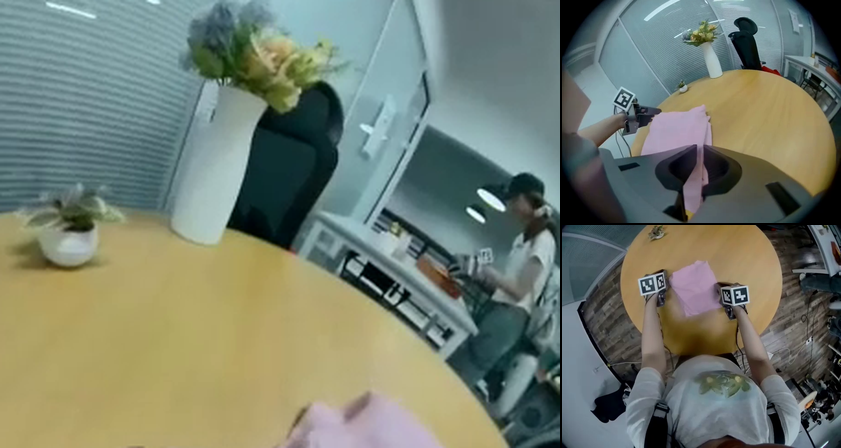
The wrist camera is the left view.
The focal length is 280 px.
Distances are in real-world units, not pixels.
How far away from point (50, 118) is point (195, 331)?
0.668 meters

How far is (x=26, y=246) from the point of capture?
0.687 ft

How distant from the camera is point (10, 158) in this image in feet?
1.552

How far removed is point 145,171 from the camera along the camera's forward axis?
855mm

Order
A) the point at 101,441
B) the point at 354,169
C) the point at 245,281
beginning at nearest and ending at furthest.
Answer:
the point at 101,441, the point at 245,281, the point at 354,169

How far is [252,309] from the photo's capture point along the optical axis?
1.075 ft

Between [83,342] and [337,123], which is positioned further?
[337,123]

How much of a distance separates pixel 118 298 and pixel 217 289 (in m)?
0.135

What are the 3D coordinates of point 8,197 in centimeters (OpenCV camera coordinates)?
(-64.5, -12.5, 49.1)

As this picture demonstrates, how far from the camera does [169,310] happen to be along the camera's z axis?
0.239 meters

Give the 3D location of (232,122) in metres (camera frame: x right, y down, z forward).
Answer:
(-0.062, -0.152, 0.424)

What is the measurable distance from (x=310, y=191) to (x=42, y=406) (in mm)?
697

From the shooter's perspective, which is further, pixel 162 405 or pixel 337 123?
pixel 337 123

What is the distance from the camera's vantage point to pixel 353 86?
1742 mm

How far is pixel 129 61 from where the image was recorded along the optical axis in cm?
66.3

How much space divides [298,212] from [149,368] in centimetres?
62.6

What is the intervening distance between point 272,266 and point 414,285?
115.1cm

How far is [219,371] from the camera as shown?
0.662 feet

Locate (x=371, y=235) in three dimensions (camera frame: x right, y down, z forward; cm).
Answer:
(58.7, 6.0, 191.6)

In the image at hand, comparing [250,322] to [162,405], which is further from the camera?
[250,322]

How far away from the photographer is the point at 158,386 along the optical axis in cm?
15.4

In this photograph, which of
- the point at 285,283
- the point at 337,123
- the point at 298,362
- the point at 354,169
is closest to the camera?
the point at 298,362

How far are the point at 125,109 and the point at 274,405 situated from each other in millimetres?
812
